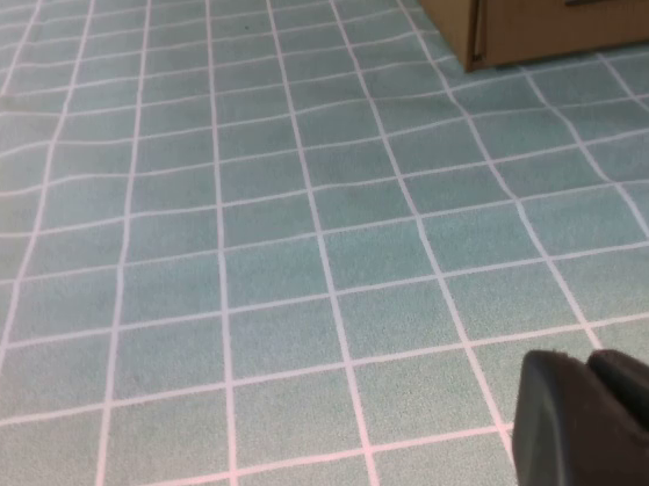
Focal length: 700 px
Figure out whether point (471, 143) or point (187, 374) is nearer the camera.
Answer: point (187, 374)
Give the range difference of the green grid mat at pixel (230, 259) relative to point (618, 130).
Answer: -5.5 cm
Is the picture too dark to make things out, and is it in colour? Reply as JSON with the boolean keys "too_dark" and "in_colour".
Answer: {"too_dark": false, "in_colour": true}
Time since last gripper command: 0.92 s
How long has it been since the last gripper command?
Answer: It has been 0.92 s since the last gripper command.
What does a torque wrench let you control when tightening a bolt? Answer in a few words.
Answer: How much torque is applied
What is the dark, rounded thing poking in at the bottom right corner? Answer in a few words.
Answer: Part of the gripper
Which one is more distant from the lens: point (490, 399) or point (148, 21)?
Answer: point (148, 21)
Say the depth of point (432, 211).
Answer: 35.5 cm
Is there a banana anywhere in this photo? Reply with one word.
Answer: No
